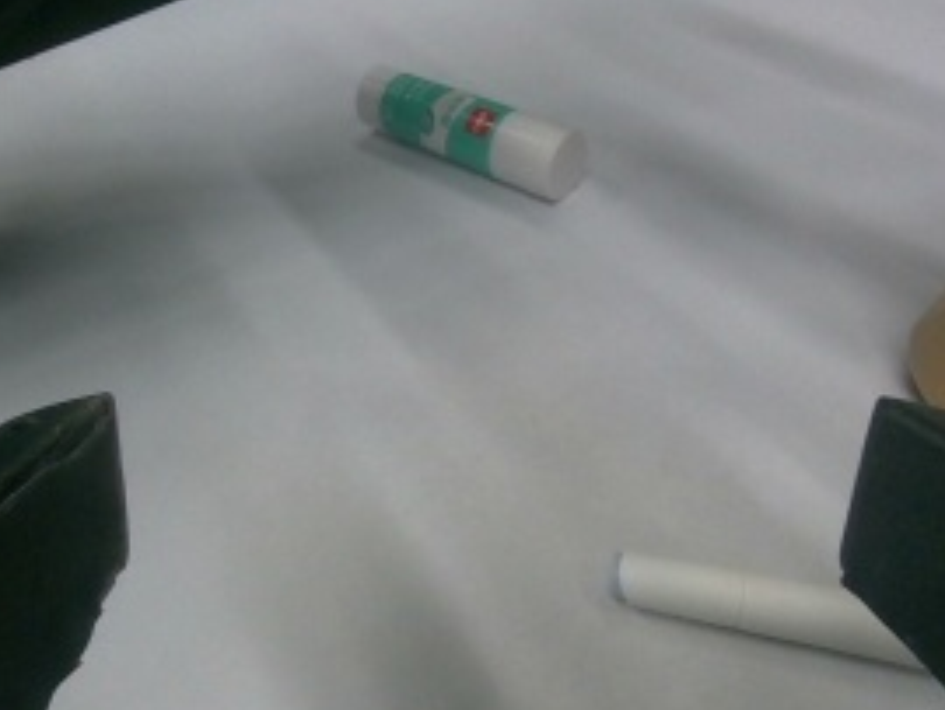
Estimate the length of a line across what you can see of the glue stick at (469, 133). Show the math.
True size ≈ 2.3 cm
Edges: (459, 161), (484, 99)
Size in the image = √((484 - 459)² + (161 - 99)²) = 67 px
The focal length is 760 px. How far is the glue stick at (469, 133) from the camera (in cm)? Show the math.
Distance = focal length × true size / size in the image = 760 × 2.3 / 67 = 26.1 cm
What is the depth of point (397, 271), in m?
0.264
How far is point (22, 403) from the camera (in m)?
0.252
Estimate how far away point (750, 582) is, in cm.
16.4
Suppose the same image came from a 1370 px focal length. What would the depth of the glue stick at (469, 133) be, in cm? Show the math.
Distance = focal length × true size / size in the image = 1370 × 2.3 / 67 = 47.0 cm
